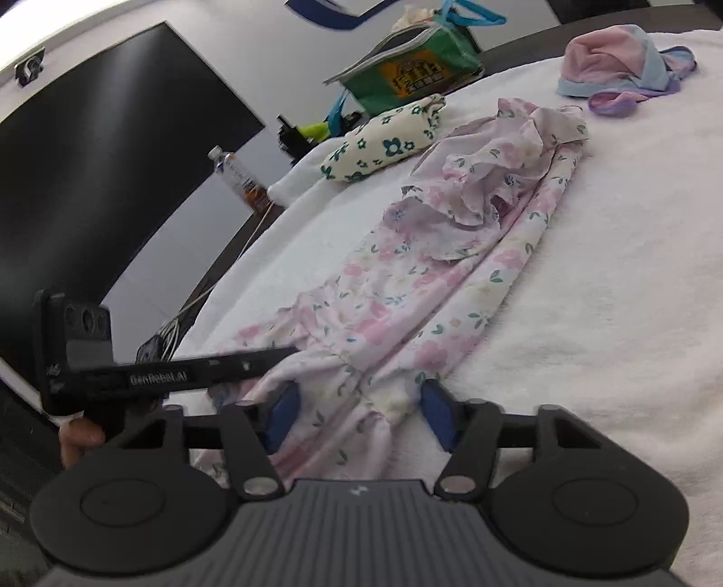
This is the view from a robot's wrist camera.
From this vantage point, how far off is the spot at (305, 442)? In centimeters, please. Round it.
13 centimeters
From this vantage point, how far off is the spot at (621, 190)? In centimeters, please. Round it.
15 centimeters
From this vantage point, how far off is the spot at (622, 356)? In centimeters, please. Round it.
11 centimeters
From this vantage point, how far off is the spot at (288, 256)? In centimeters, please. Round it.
42 centimeters
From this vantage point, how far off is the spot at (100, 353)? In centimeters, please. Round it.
19 centimeters
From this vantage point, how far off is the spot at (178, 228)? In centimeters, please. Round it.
177 centimeters
